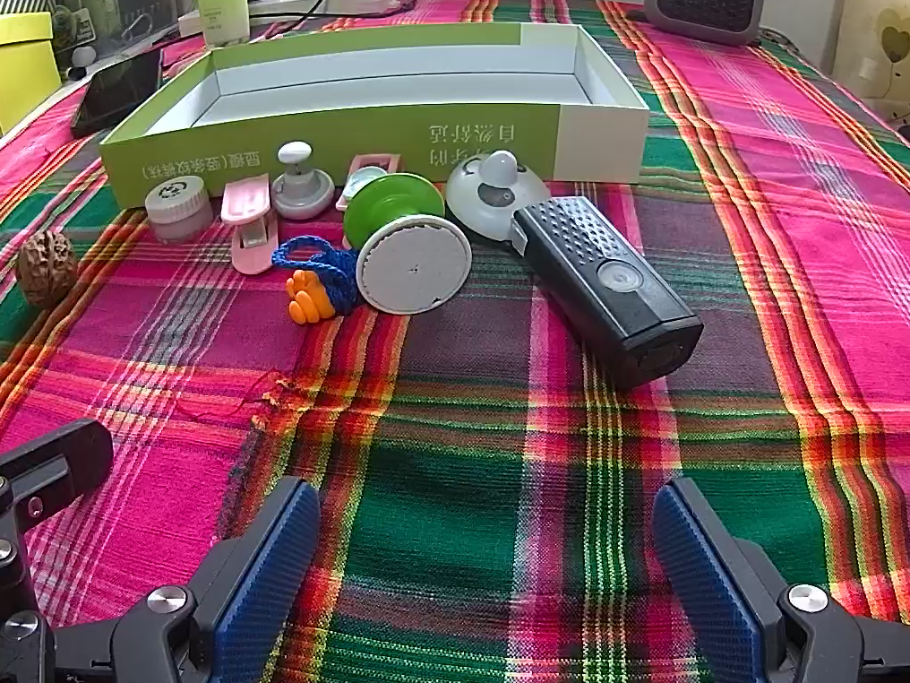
**Question:** Pick the item nearer the photo's left edge: the black remote or the black phone?
**Answer:** the black phone

**Question:** Which piece, left or right, would the black remote land in if the picture were sliced top to bottom at a point between the black remote and the black phone?
**Answer:** right

**Question:** Does the black phone fall short of being as close to the camera as the black remote?
**Answer:** yes

**Question:** In a re-render with exponential distance fog, which would show stronger contrast, the black remote or the black phone?
**Answer:** the black remote

